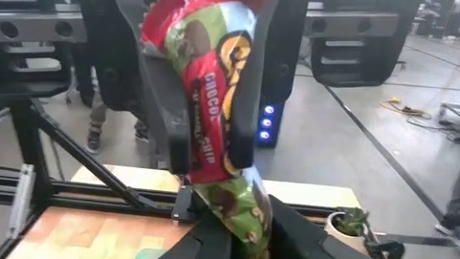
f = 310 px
Counting only the direction the gripper points, the silver bar located at column 0, row 27 is ahead of the jaw tips by 3.4cm.
Compared with the jaws, the silver bar located at column 0, row 27 is off to the left.
